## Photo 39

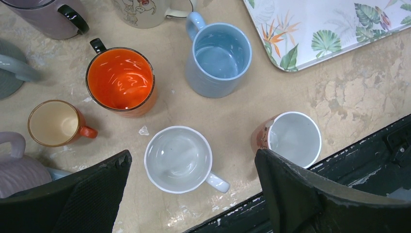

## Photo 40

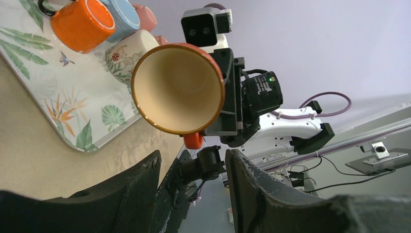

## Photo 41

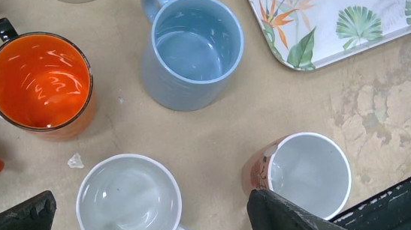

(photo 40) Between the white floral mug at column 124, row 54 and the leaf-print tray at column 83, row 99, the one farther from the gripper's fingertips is the white floral mug.
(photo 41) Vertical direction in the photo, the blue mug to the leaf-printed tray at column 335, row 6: up.
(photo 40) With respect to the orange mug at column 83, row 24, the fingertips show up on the right side of the frame.
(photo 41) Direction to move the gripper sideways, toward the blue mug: right.
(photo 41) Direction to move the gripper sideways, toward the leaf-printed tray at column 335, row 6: right.
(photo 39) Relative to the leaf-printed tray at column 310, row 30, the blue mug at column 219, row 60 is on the left in the image.
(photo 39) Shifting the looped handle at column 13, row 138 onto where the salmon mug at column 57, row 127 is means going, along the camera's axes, 31 millimetres right, 12 millimetres up and 37 millimetres forward.
